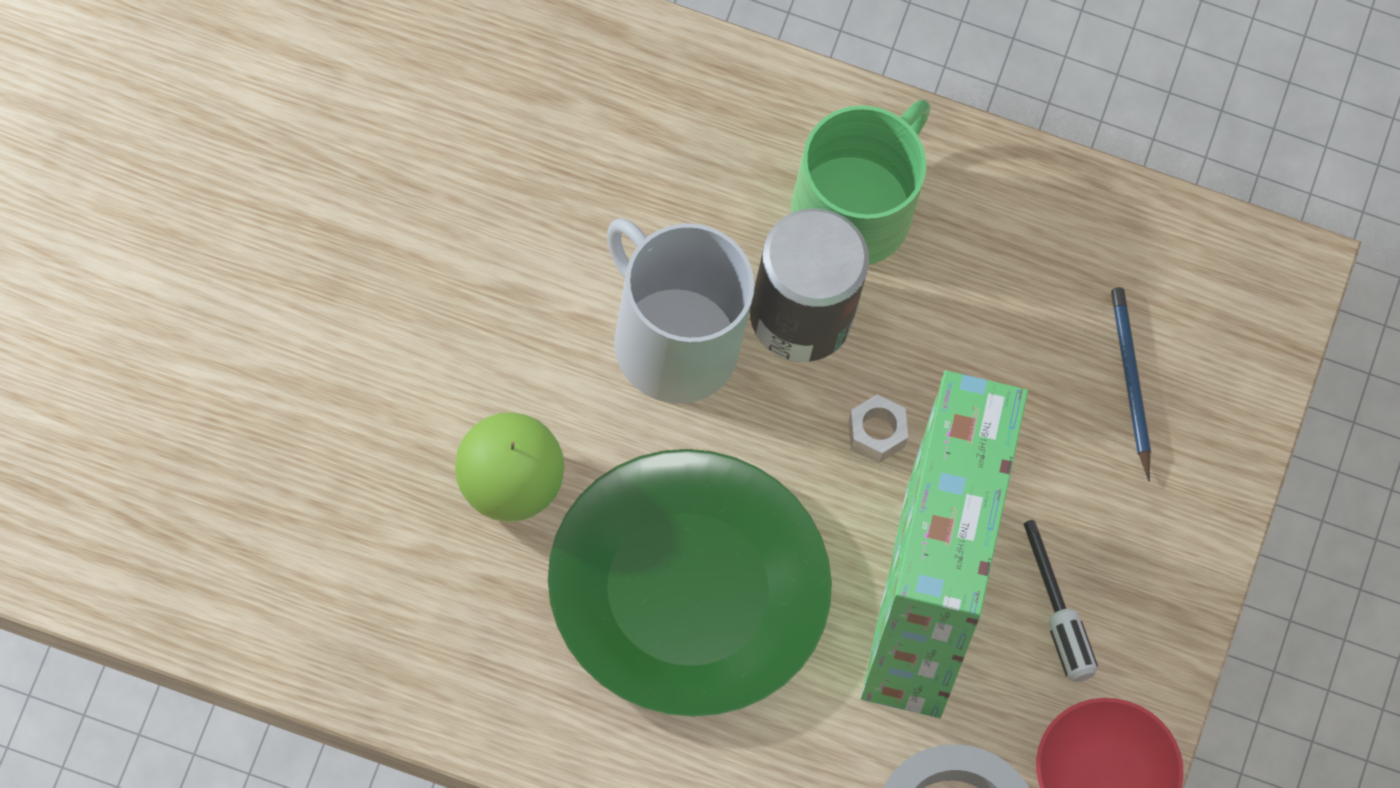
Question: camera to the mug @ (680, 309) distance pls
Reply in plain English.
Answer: About 3.89 m from the camera.

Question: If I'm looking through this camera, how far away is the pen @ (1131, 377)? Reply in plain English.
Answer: Estimated at 3.89 m.

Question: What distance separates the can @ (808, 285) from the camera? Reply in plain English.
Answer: I'd say 3.79 m.

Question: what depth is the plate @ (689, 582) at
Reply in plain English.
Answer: Its depth is about 3.81 m.

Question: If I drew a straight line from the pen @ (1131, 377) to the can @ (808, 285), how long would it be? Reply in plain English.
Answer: My estimate is 0.26 m.

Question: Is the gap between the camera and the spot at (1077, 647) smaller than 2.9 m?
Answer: No

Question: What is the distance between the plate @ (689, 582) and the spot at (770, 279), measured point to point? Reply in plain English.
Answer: Estimated: 0.22 m.

